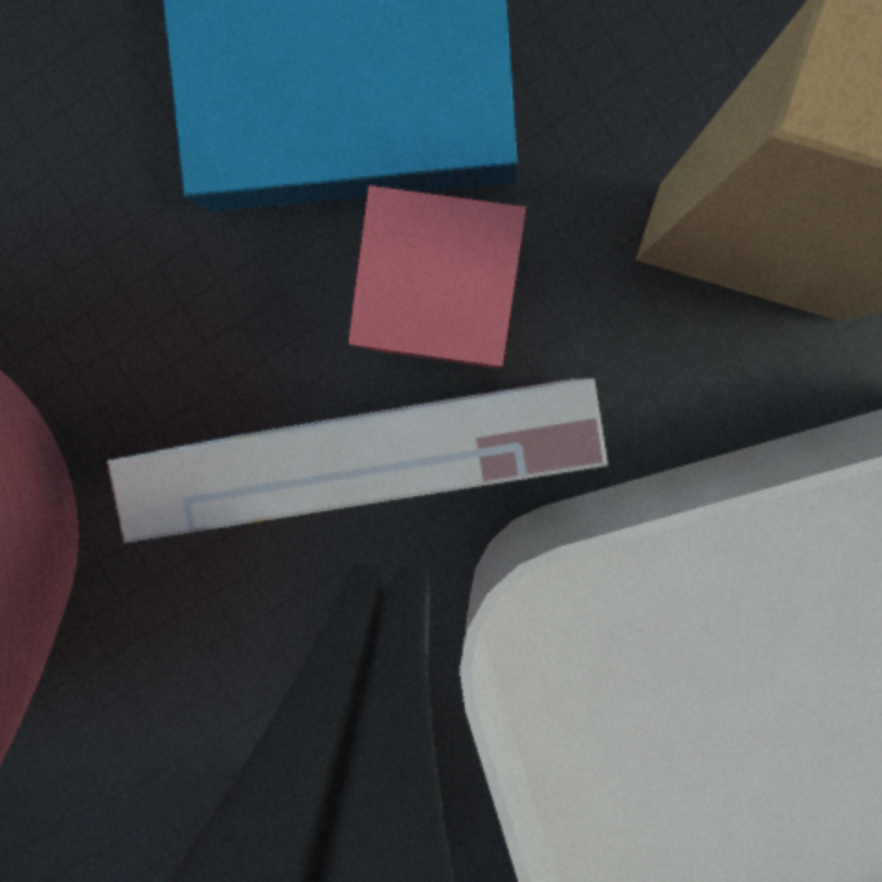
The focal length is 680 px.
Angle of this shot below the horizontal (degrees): 83°
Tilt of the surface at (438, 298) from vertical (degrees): 90°
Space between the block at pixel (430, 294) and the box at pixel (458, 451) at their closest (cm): 0.6cm
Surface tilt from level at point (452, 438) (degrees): 0°
